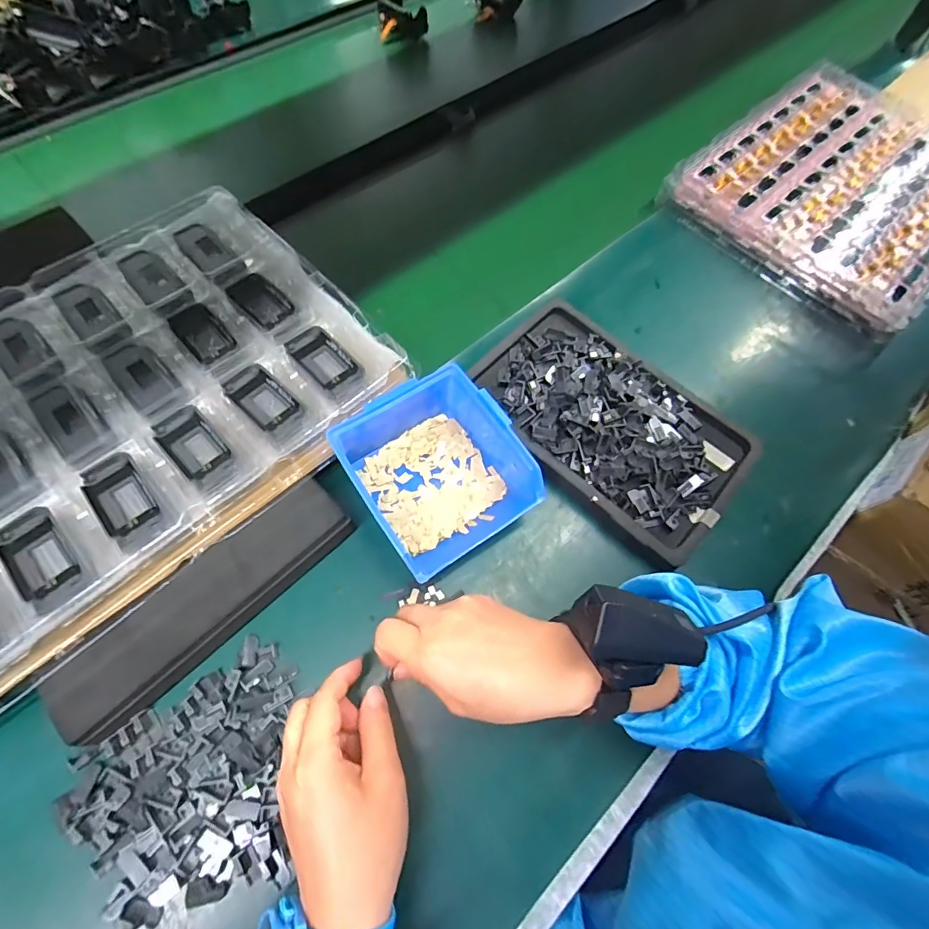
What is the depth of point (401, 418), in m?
0.35
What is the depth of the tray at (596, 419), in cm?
42.5
